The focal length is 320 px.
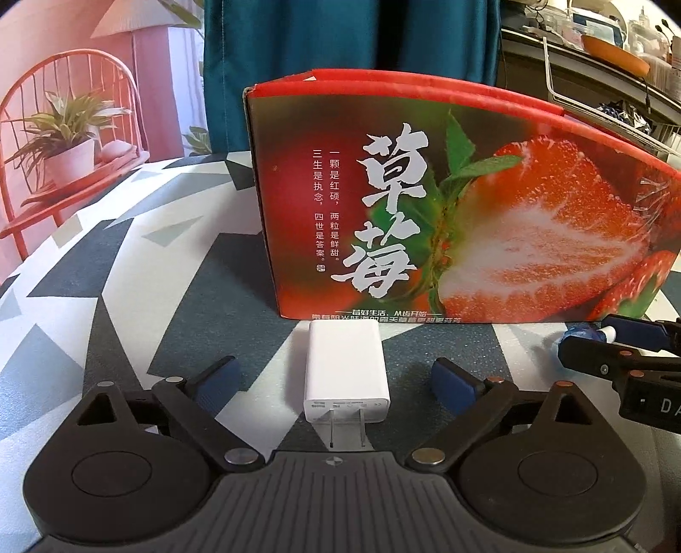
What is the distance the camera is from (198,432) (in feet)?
0.22

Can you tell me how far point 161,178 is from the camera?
15.18 inches

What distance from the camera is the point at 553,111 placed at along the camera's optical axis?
0.26 metres

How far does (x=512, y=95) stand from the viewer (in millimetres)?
262

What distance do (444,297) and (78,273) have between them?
300 millimetres

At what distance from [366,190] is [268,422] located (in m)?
0.11

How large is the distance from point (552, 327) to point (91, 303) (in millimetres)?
335

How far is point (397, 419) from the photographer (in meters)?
0.14

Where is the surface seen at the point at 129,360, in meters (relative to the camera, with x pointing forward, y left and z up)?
(0.158, 0.123, -0.044)

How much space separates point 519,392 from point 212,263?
0.22m

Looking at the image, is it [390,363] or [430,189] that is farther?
[390,363]

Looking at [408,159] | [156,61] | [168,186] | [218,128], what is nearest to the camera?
[408,159]

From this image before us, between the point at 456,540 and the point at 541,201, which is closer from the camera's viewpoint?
the point at 456,540

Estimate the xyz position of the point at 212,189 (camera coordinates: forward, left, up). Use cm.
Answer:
(34.0, 14.2, 11.4)

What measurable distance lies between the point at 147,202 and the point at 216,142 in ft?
0.63

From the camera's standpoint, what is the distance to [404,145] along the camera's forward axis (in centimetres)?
11.6

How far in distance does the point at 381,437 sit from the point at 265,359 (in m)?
0.07

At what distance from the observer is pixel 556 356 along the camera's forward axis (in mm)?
160

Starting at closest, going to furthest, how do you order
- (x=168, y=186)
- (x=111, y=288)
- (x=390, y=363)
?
(x=390, y=363) → (x=111, y=288) → (x=168, y=186)

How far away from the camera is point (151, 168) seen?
43.4 cm

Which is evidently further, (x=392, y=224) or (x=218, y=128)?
(x=218, y=128)

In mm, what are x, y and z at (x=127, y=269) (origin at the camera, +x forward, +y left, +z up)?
(225, 173, 15)

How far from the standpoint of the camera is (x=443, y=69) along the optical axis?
0.37 m
